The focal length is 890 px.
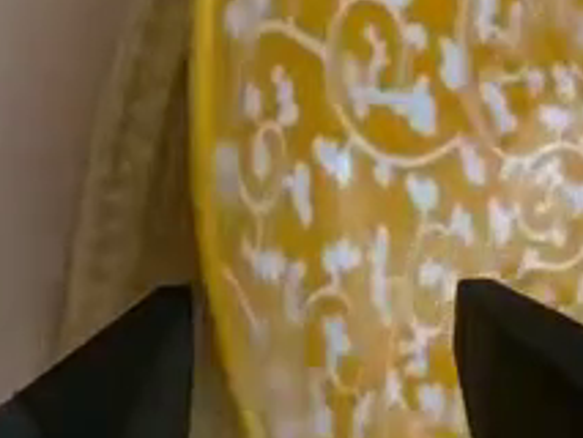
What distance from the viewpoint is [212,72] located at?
11.0cm

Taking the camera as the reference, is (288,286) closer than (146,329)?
No

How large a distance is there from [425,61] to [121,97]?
0.057 metres

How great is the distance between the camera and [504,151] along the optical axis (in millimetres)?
167

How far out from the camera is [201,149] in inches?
4.33

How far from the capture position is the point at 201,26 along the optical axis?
106 millimetres

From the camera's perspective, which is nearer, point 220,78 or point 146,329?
point 146,329

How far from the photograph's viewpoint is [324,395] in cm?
13.7

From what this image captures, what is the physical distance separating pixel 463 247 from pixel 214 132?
6.5 centimetres

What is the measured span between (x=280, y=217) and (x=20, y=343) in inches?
1.57

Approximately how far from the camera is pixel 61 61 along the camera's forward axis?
108mm

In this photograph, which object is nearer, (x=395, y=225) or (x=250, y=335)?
(x=250, y=335)

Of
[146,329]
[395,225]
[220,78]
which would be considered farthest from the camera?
[395,225]

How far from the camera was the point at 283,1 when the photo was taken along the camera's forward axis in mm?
123

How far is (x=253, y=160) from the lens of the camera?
0.401 ft

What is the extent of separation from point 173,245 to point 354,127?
0.035 m

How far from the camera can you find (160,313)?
92 mm

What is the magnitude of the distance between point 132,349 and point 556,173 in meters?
0.120

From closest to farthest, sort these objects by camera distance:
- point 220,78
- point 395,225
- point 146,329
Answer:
point 146,329
point 220,78
point 395,225

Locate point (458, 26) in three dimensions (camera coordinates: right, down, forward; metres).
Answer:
(0.029, -0.033, 0.153)

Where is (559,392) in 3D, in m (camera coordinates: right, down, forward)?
(0.023, 0.015, 0.079)

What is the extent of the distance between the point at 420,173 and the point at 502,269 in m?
0.031

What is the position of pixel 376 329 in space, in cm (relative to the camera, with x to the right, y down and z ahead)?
(1.3, 1.8, 14.6)
